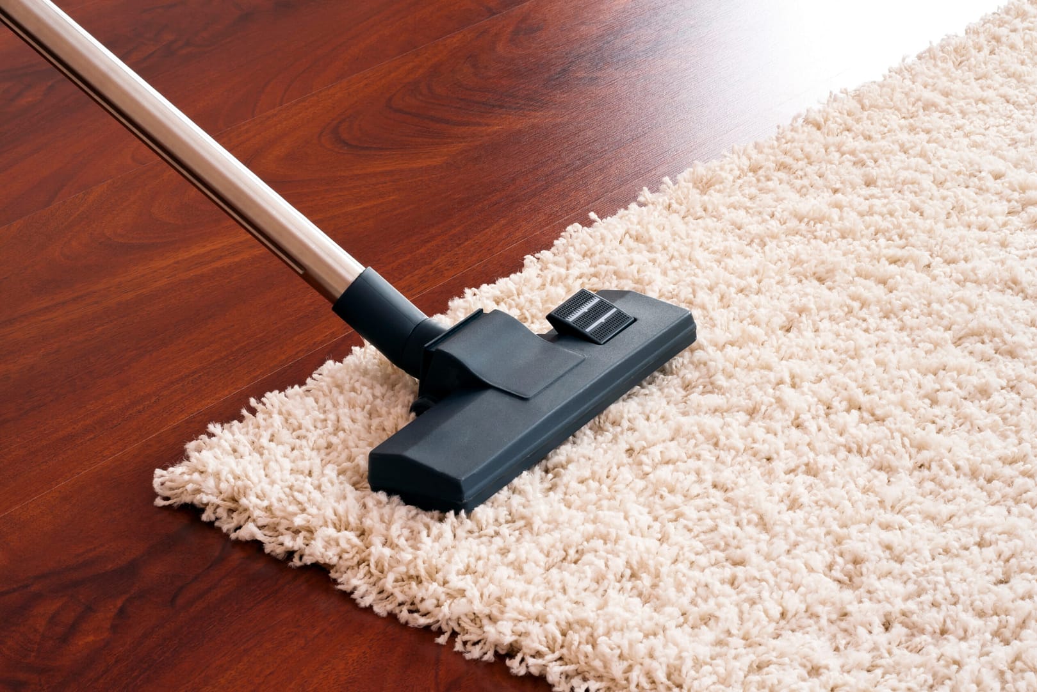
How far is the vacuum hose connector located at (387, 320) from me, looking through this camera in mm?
1115
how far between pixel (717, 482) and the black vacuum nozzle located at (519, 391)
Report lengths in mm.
144
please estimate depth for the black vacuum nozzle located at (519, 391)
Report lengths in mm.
1054
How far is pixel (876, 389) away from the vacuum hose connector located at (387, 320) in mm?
347
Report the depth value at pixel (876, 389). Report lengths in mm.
1096
